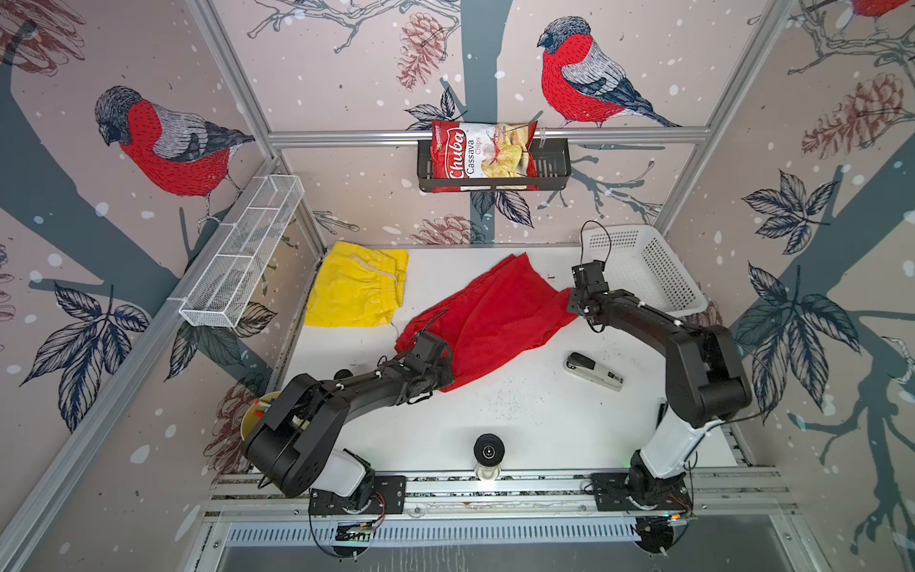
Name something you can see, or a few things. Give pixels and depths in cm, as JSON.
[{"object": "grey stapler", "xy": [576, 363], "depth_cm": 90.2}]
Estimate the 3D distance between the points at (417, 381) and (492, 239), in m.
0.717
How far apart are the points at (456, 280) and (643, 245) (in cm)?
65.6
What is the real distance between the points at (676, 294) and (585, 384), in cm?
41.8
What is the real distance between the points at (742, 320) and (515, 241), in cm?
70.1
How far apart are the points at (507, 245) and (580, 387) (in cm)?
58.1
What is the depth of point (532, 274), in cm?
115.9
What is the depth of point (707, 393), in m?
0.486
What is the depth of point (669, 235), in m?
1.204
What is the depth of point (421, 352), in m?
0.727
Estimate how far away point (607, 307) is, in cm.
69.1
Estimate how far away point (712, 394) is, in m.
0.486
